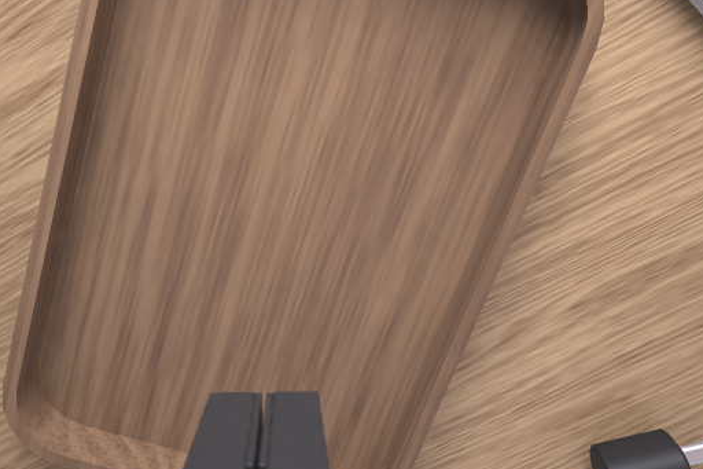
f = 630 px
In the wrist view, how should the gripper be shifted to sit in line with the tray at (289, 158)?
0.1 centimetres right and 2.0 centimetres up.
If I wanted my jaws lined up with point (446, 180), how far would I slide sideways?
6.5 centimetres right.
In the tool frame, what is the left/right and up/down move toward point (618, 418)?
15.3 centimetres right and 10.6 centimetres down.
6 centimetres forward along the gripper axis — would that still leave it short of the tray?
Yep.
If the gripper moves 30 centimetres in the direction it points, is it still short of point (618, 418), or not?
Nope.
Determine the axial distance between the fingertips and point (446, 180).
13.5 centimetres.
